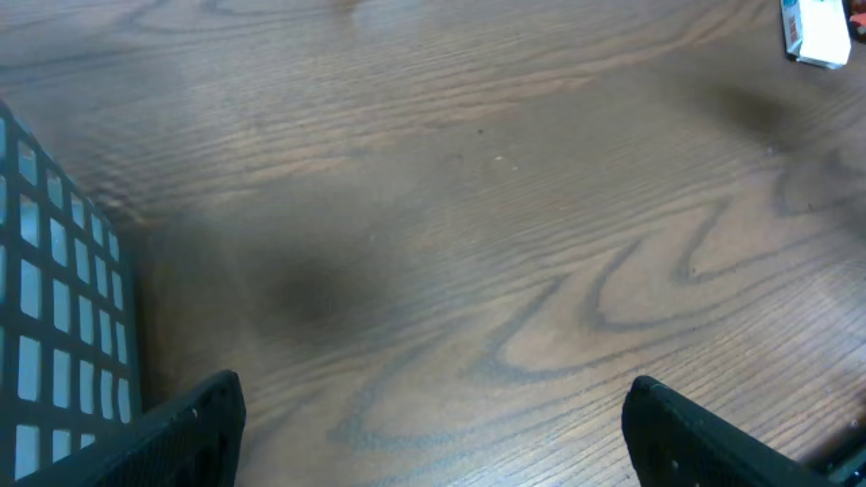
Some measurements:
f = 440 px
Should the hand be moved left or right to match up with the grey basket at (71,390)?
Answer: left
how far is the grey basket in front of gripper along the direction its pointing
Answer: 79 mm
